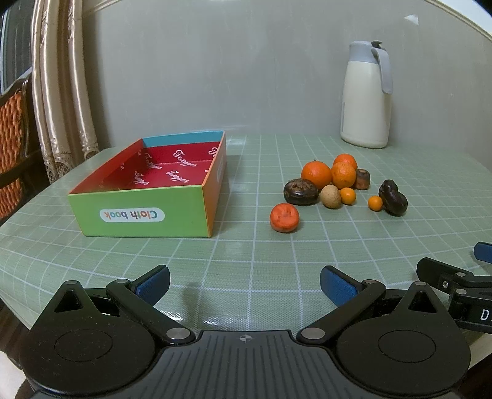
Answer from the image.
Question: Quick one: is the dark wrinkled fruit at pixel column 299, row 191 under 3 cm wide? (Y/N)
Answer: N

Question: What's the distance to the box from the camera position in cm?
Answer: 19.3 cm

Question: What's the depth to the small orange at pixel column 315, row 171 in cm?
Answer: 28.4 cm

